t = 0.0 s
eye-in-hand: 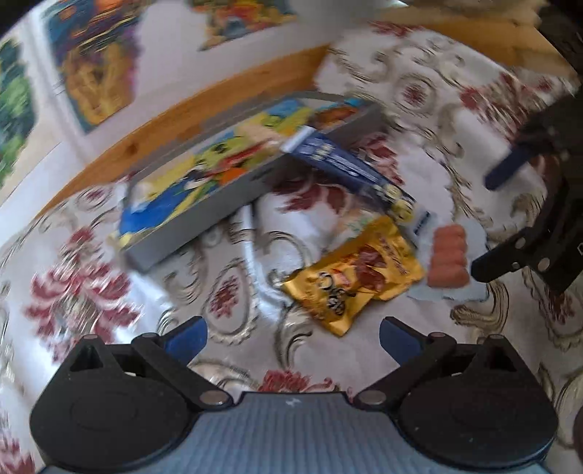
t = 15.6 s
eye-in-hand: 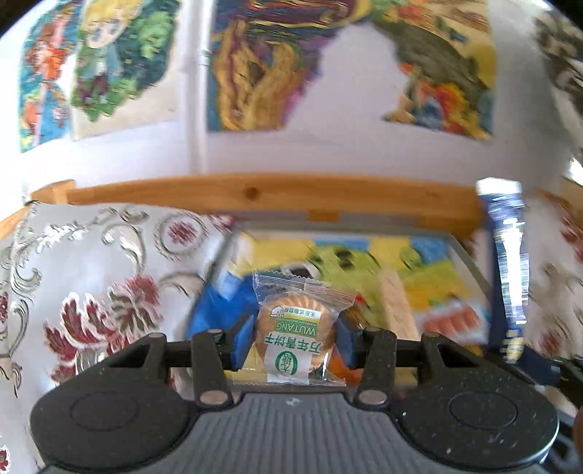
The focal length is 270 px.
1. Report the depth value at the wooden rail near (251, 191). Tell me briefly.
Around 38.9 centimetres.
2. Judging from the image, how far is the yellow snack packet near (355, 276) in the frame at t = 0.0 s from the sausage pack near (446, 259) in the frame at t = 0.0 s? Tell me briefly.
About 8.0 centimetres apart.
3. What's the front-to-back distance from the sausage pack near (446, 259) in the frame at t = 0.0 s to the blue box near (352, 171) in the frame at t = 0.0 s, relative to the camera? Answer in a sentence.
I'd say 5.3 centimetres.
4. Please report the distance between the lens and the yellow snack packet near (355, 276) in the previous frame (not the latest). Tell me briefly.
Estimated at 20.9 centimetres.
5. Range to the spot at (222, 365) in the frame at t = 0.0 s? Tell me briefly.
Approximately 19.4 centimetres.
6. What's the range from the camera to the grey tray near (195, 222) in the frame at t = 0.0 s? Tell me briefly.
Somewhere near 27.2 centimetres.
